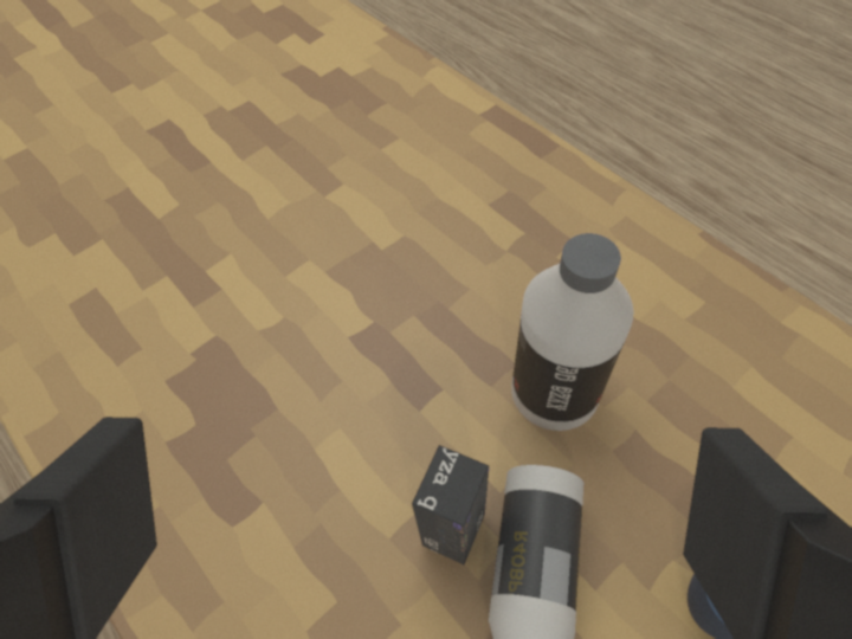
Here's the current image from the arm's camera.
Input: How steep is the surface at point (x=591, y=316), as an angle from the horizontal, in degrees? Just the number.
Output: 59
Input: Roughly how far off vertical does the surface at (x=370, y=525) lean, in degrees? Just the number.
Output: 90
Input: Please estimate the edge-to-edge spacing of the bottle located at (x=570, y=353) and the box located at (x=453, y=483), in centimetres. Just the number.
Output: 7
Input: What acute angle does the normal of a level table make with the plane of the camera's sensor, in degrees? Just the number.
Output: 58
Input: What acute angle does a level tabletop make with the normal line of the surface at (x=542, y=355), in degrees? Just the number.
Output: 0
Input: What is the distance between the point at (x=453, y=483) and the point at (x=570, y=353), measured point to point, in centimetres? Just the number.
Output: 10
